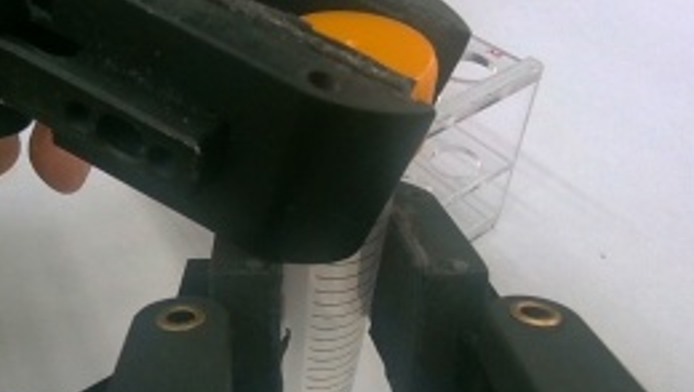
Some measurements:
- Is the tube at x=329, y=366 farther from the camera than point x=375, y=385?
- no
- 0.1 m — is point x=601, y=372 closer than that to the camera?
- yes
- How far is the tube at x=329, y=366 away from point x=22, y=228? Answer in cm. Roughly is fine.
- 19 cm
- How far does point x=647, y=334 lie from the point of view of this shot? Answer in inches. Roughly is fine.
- 8 in
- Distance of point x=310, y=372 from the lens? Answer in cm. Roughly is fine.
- 10 cm
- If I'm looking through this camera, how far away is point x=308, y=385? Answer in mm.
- 98 mm
